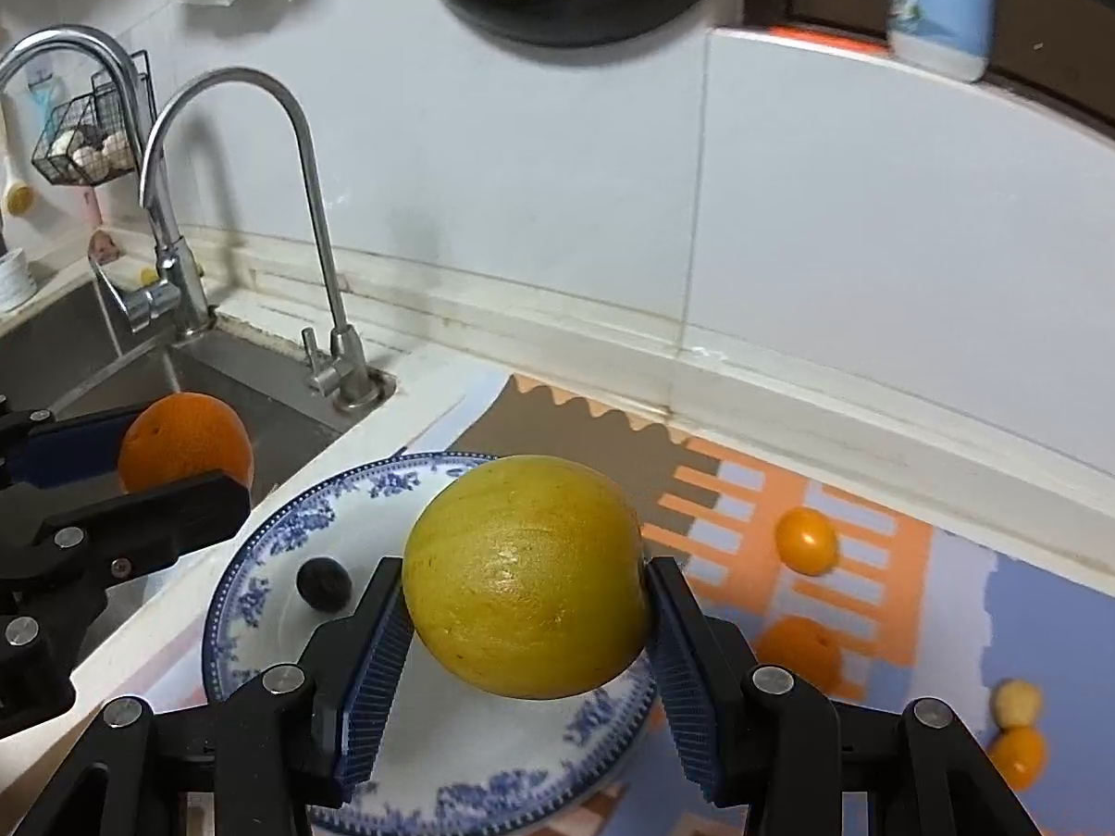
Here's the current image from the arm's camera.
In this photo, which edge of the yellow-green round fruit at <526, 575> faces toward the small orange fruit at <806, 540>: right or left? Right.
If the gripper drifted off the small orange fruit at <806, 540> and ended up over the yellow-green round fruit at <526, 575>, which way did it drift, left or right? Left.
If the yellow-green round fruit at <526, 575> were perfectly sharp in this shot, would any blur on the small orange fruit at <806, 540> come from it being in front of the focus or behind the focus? Behind the focus.
